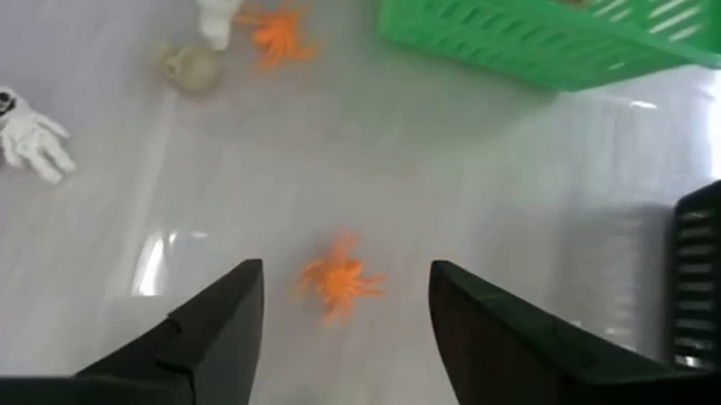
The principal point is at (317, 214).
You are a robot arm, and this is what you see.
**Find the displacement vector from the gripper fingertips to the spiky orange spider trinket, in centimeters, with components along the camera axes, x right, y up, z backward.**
(-0.1, -0.7, -5.2)

